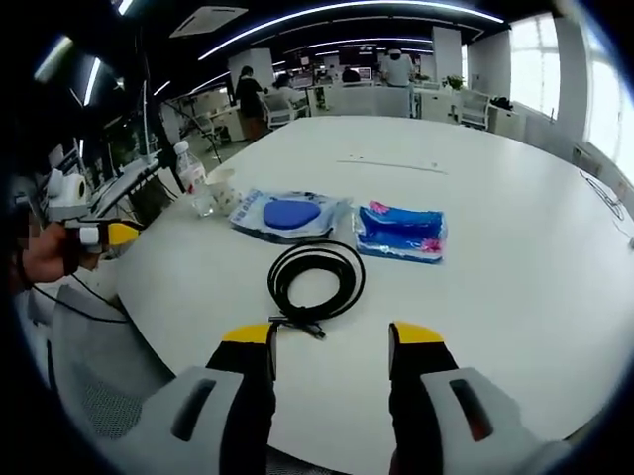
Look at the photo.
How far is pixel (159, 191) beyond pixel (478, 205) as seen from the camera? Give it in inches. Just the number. 42.6
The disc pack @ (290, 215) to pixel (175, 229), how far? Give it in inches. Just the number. 12.0
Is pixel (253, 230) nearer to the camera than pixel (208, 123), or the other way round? pixel (253, 230)
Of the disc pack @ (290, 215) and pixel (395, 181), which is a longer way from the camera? pixel (395, 181)
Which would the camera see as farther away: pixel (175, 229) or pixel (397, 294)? pixel (175, 229)
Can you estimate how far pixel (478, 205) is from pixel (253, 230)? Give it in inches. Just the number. 17.3
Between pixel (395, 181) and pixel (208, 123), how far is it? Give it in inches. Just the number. 183.8
